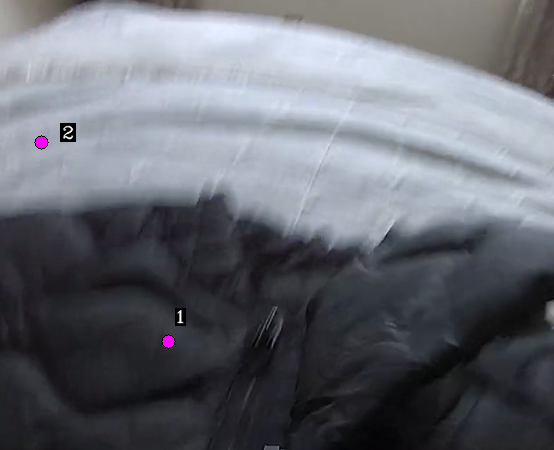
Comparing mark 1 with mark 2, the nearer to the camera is mark 1.
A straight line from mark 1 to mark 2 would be 10.9 in long.
